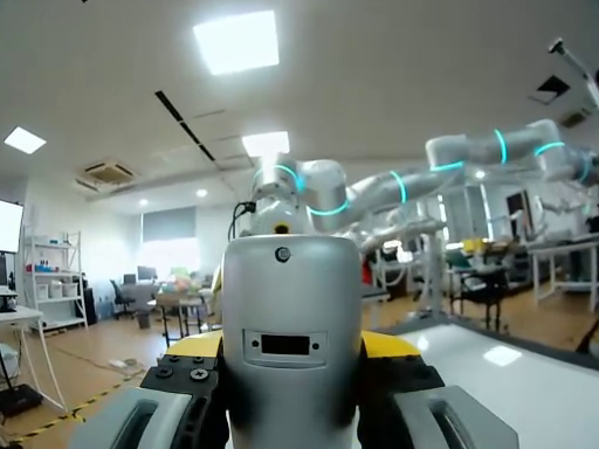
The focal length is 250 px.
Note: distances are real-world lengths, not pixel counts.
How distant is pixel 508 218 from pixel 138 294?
26.527ft

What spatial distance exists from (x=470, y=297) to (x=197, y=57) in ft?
11.508

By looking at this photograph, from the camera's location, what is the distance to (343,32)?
4.926 ft

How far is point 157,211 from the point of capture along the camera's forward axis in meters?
4.896

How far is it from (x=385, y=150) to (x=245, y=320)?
13.717 ft

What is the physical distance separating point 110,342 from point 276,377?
392.5 centimetres

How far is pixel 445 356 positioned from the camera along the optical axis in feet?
1.313

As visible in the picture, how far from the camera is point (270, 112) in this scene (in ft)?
8.527

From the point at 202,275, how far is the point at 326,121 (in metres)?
3.839

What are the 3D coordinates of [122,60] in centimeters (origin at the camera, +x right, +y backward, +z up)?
(-143.4, -128.4, 134.6)

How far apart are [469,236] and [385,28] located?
4.469 m

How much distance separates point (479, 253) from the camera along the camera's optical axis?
380.1cm

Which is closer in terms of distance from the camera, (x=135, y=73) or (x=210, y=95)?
(x=135, y=73)

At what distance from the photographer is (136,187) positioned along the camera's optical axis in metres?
3.842

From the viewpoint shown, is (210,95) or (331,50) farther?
(210,95)

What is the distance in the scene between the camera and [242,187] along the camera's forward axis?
4.668 metres

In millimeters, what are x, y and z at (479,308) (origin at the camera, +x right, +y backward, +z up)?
(2365, -2499, -1091)

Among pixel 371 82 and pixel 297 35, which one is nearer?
pixel 297 35

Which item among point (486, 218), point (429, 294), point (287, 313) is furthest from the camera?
point (486, 218)

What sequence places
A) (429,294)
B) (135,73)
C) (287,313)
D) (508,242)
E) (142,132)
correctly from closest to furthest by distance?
(287,313)
(135,73)
(429,294)
(142,132)
(508,242)

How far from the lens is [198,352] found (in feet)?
0.260

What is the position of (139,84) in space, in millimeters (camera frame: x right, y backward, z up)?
(-1456, -1653, 1288)

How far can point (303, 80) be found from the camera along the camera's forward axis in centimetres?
209.7
